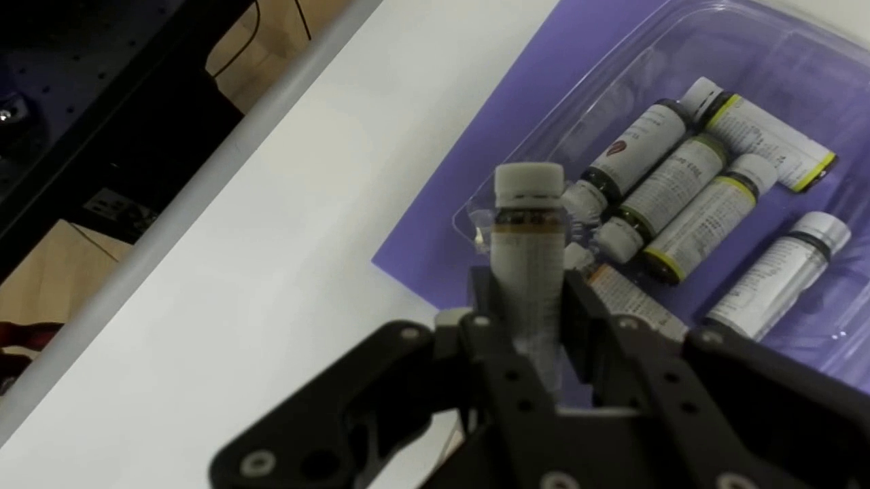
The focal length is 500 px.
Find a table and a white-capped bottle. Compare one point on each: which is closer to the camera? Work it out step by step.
Table: pixel (306, 204), depth ≈ 31.9 cm
White-capped bottle: pixel (529, 255), depth ≈ 15.6 cm
Compare the depths: 15.6 < 31.9
Answer: white-capped bottle
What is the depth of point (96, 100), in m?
0.35
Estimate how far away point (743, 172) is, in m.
0.25
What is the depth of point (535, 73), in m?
0.32
